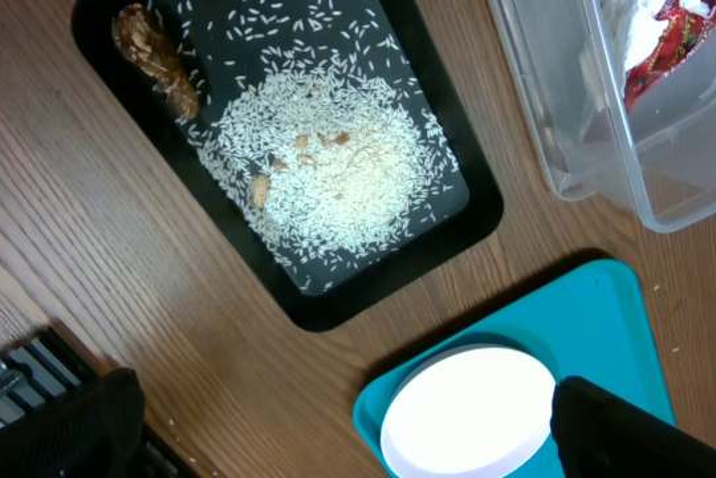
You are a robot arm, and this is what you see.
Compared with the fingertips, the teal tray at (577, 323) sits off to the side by 22.8 cm right.
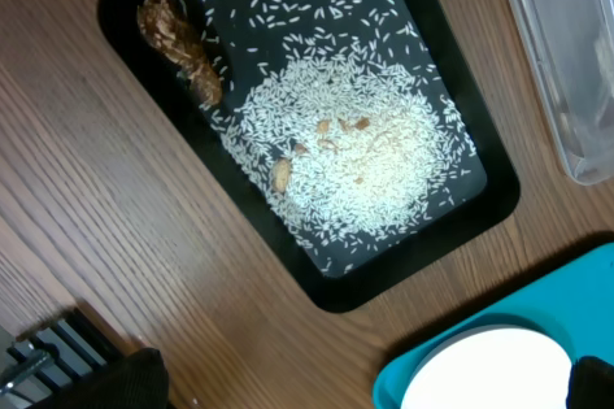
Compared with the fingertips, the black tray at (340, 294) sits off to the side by 2.6 cm left.
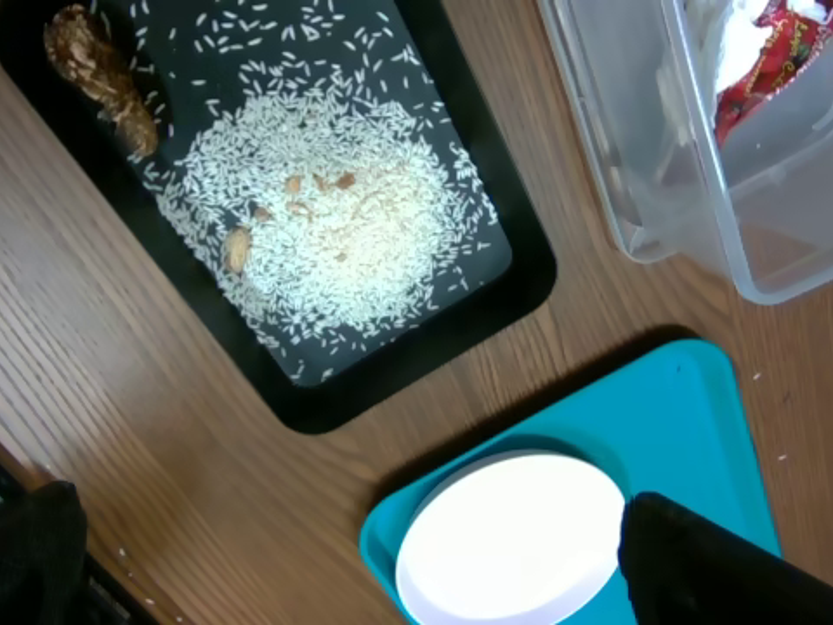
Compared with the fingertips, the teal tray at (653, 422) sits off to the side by 22.8 cm right.
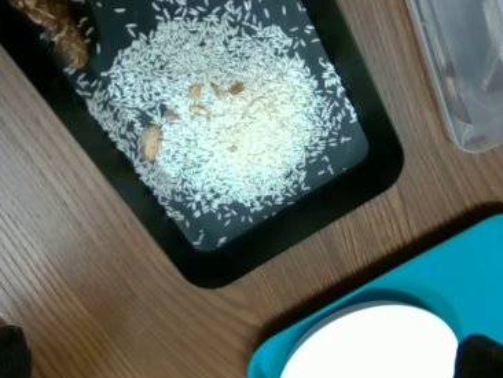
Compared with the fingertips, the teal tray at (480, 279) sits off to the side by 22.8 cm right.
